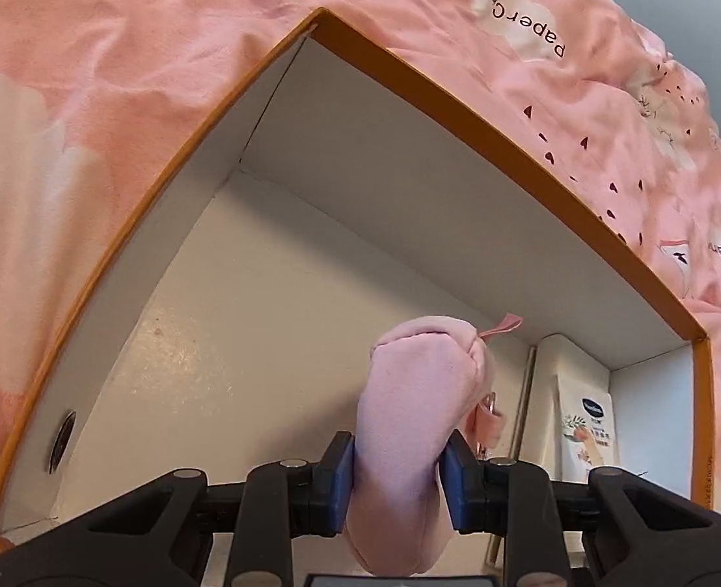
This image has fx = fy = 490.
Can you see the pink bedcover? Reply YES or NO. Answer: YES
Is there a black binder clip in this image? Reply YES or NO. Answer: NO
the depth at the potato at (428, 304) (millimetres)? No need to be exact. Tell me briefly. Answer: I don't see any potato in this image.
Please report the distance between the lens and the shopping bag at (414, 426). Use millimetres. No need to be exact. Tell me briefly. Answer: I don't see any shopping bag in this image.
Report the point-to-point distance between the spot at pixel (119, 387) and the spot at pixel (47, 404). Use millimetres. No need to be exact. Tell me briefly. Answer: About 98 millimetres apart.
